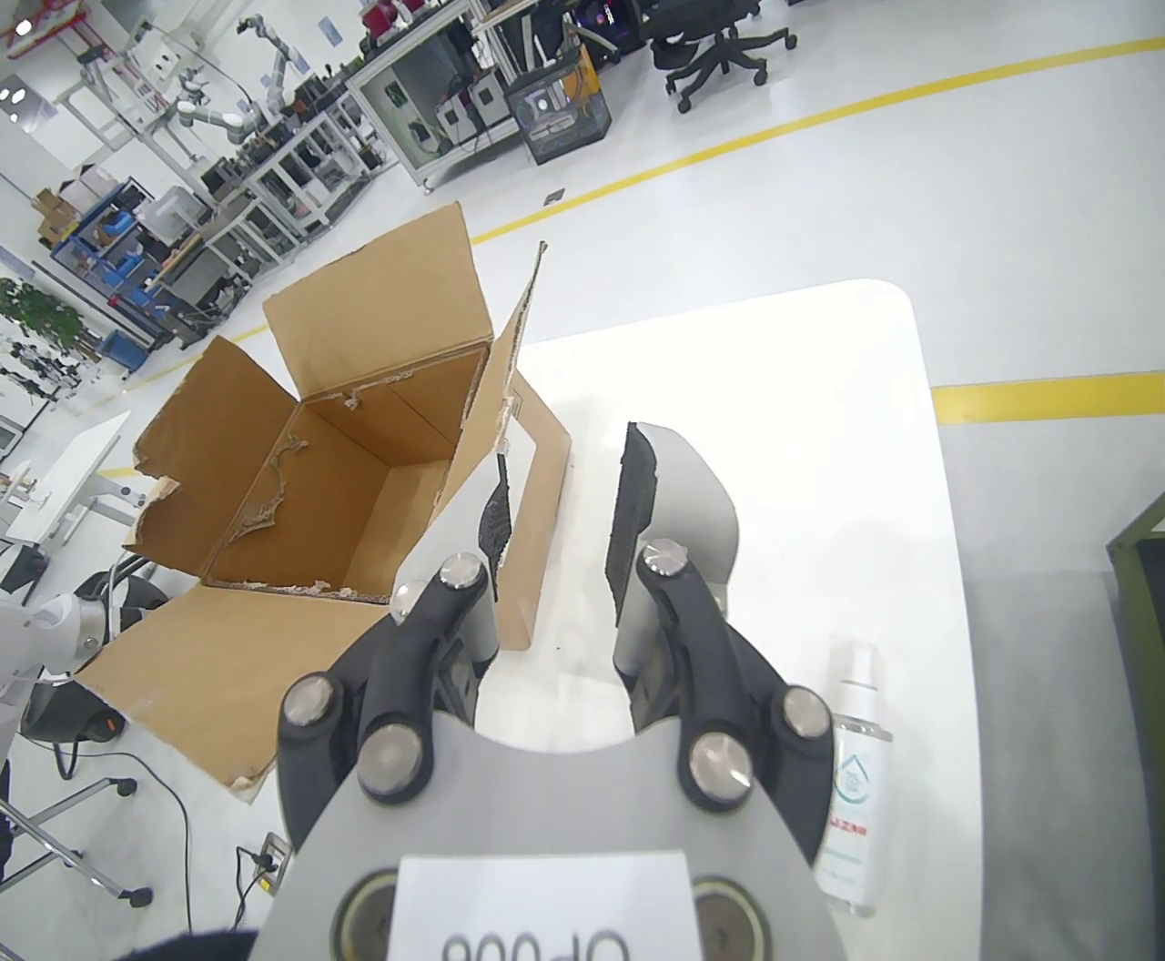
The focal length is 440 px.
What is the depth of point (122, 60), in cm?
398.2
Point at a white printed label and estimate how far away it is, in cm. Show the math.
Location: (847, 872)
Opposite edges: (843, 900), (868, 736)
Apparent size = √((868 - 843)² + (900 - 736)²) = 166 px
True size ≈ 8.9 cm
Distance = focal length · true size / apparent size = 440 · 8.9 / 166 = 23.6 cm
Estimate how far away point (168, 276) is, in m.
4.178
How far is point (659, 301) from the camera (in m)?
1.514
